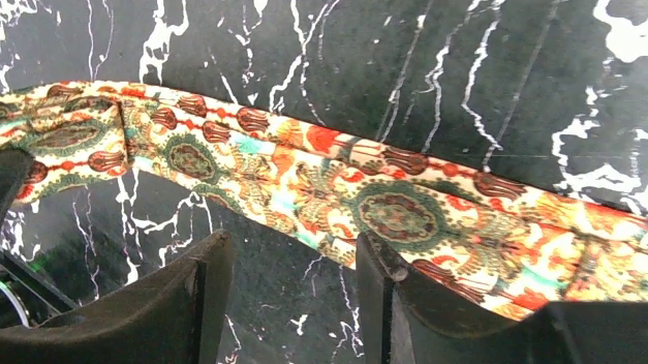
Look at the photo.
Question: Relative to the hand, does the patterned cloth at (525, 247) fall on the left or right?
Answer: My answer: right.

